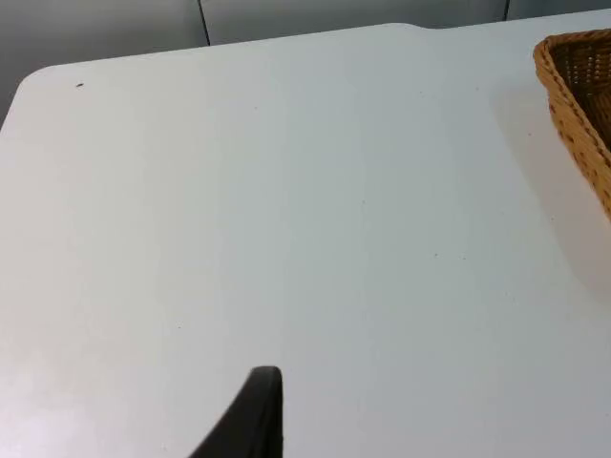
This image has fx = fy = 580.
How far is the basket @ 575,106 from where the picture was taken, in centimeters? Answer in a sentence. From the lens, the basket @ 575,106 is about 51.1 centimeters away.
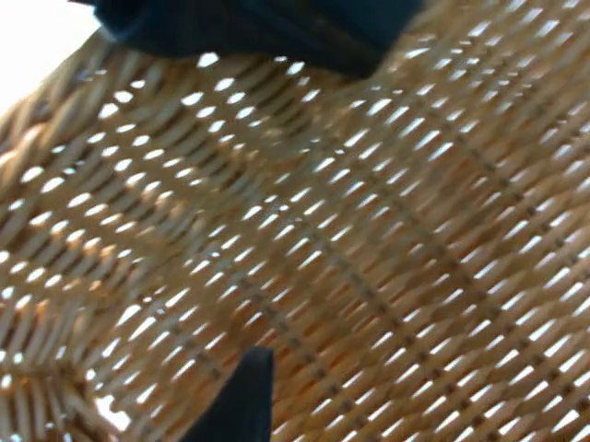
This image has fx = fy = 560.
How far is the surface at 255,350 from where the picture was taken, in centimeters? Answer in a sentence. From the lens, the surface at 255,350 is about 11.0 centimeters away.
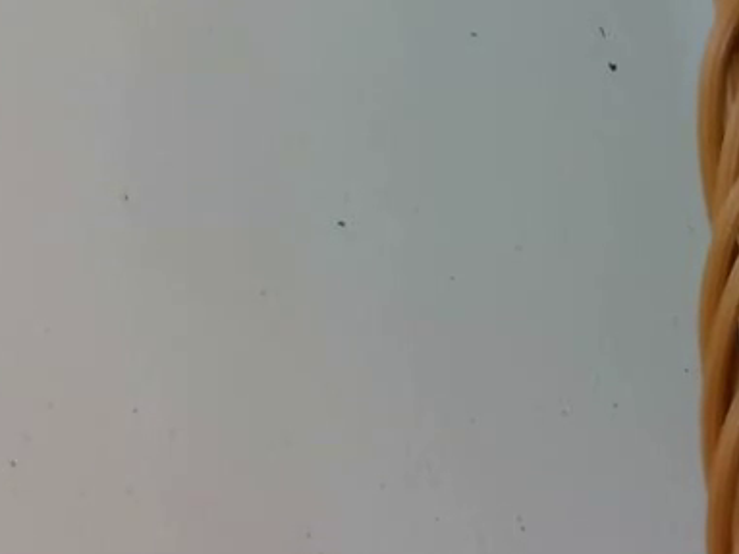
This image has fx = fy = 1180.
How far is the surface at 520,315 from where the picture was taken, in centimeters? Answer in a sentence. From the lens, the surface at 520,315 is about 30.5 centimeters away.
